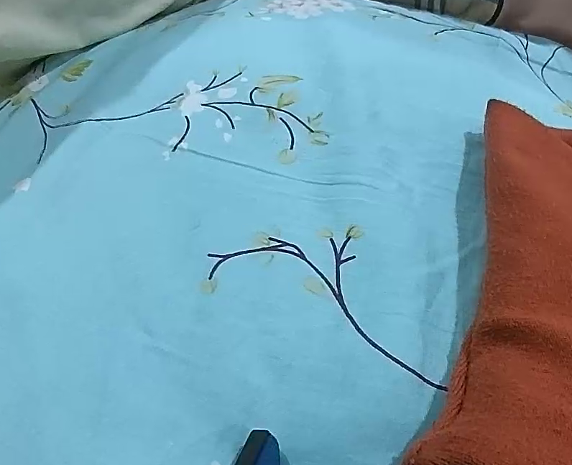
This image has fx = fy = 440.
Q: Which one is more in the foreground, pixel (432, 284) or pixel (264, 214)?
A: Pixel (432, 284)
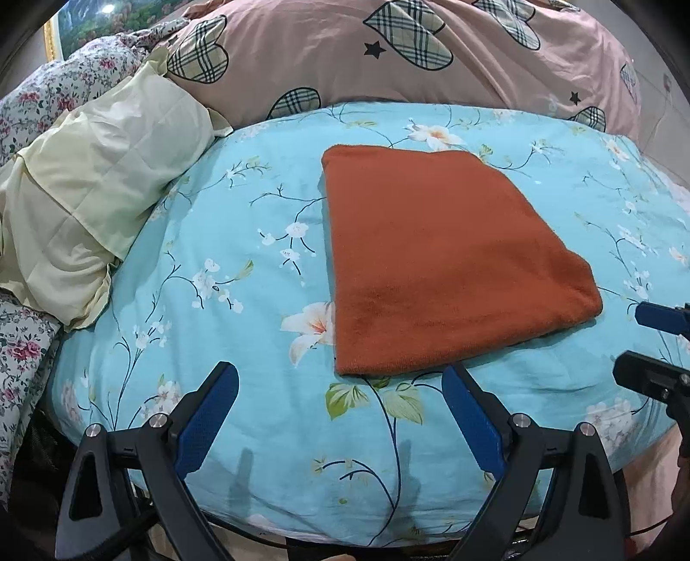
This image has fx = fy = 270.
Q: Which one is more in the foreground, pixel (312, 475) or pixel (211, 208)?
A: Pixel (312, 475)
